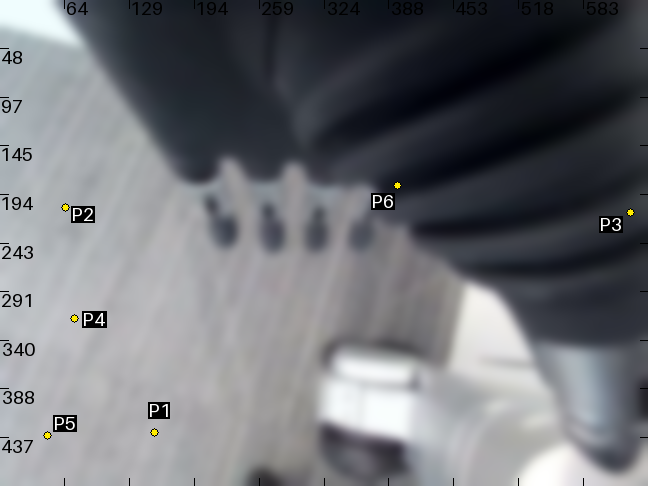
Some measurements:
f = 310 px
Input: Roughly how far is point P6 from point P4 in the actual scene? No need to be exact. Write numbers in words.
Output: Seventy-one centimetres.
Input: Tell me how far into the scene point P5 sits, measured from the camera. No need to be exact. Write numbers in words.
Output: Fifty-three centimetres.
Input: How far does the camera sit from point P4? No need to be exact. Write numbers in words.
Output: Fifty-seven centimetres.
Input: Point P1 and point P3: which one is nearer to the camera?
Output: Point P3.
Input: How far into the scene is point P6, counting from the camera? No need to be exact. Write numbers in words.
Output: Seven centimetres.
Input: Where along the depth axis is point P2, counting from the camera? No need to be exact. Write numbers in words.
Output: Sixty centimetres.
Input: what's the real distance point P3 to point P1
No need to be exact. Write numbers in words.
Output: Sixty-nine centimetres.
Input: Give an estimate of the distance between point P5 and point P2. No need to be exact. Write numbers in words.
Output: Forty-one centimetres.
